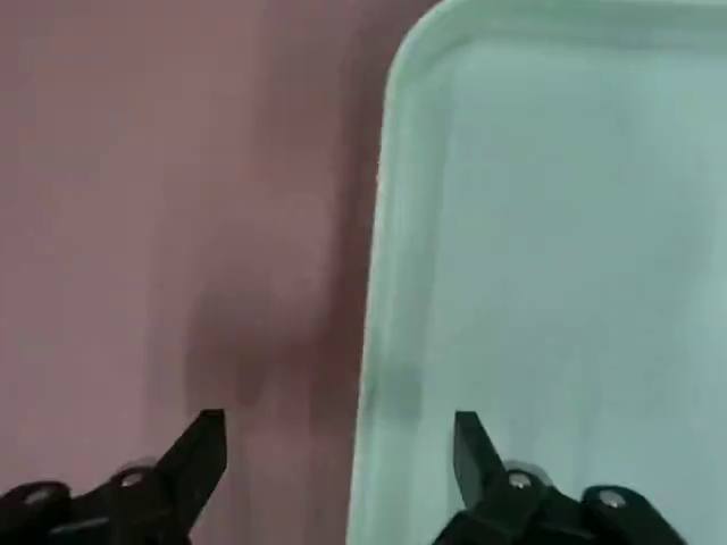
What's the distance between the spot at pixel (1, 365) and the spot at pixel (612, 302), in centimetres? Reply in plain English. Taking depth into account, the spot at pixel (1, 365) and the spot at pixel (612, 302) are 23.4 cm apart.
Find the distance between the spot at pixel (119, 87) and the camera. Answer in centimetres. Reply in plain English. From where the picture was taken, the spot at pixel (119, 87) is about 15.8 cm away.
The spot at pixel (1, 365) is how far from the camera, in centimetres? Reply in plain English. In this image, the depth of the spot at pixel (1, 365) is roughly 17.2 cm.
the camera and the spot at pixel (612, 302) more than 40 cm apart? no
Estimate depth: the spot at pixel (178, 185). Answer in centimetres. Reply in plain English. From where the picture was taken, the spot at pixel (178, 185) is about 16.1 cm away.
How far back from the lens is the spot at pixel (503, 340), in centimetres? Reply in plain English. The estimated depth of the spot at pixel (503, 340) from the camera is 16.2 cm.
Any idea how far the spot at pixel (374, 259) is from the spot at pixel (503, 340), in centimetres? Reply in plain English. Straight-line distance, the spot at pixel (374, 259) to the spot at pixel (503, 340): 5.6 cm.
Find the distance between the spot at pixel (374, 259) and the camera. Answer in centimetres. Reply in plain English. From where the picture was taken, the spot at pixel (374, 259) is about 15.7 cm away.
